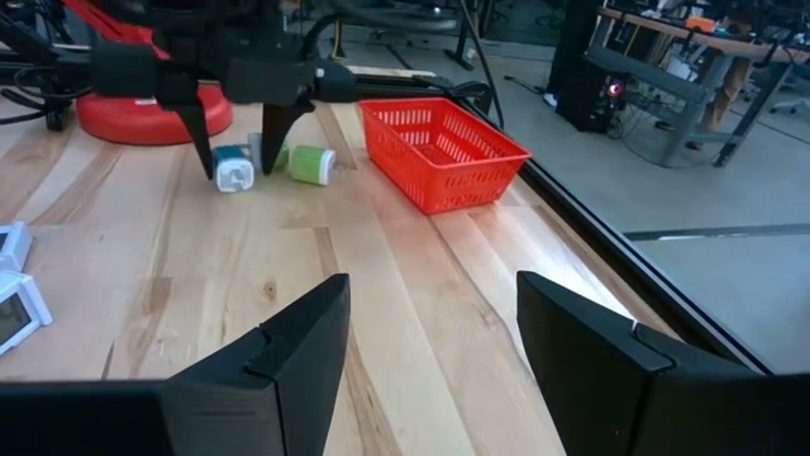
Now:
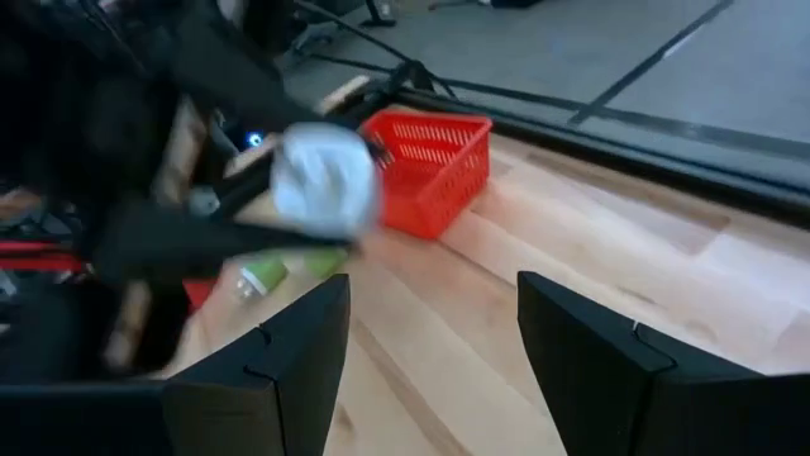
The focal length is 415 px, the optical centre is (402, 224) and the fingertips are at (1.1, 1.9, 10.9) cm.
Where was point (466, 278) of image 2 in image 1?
[436, 254]
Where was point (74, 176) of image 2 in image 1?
out of view
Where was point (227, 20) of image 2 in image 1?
out of view
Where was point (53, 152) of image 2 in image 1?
out of view
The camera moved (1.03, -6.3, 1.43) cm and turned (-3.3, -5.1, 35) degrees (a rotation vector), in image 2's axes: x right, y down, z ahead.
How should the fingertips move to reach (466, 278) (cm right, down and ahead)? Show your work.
Same point in image 1: (436, 254)
Lens distortion: small
With the camera's turn undone = (436, 254) rotated by (3.3, 5.1, -35) degrees = (475, 195)
Parallax in y = 195 - 278 = -83 px
Pixels from centre = 195 - 224 = -29 px
Depth = (focal length * move down - pixels from centre * move ahead) / parallax = (415 * (-6.3) - (-29) * 1.43) / (-83) = (-2614.5 - (-41.47)) / (-83) = -2573.03 / (-83) = 31.0 cm
Right of the camera = (x - centre x) * depth / focal length = (466 - 402) * 31.0 / 415 = 4.8 cm
Down from the camera = (y - centre y) * depth / focal length = (278 - 224) * 31.0 / 415 = 4.0 cm
From the fingertips = (right, down, depth) - fingertips = (4.8, 4.0, 31.0) - (1.1, 1.9, 10.9) = (3.7, 2.1, 20.1) cm
Would the fingertips close on that exact spot? no
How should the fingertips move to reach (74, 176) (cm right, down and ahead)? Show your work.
Same point in image 1: out of view, so can't triangulate
Depth by eye: about 13.4 cm
Right of the camera: about -10.8 cm
Down from the camera: about -1.6 cm
From the fingertips = (right, down, depth) - fingertips = (-10.8, -1.6, 13.4) - (1.1, 1.9, 10.9) = (-11.9, -3.5, 2.5) cm
Would the fingertips close on that exact spot? no
